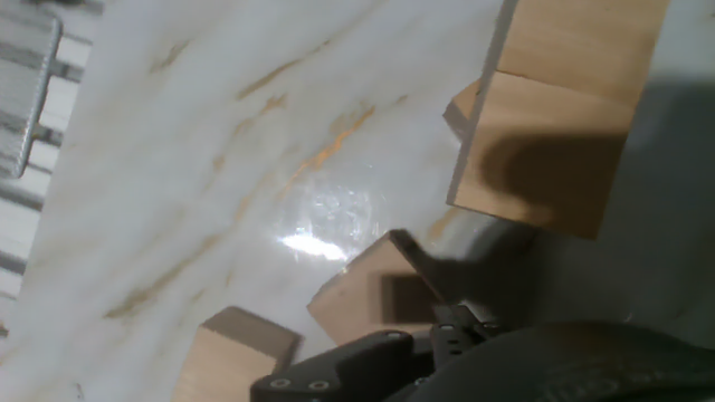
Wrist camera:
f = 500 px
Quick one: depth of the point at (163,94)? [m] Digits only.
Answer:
0.342
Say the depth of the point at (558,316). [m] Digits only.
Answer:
0.327
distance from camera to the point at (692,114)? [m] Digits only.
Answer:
0.320
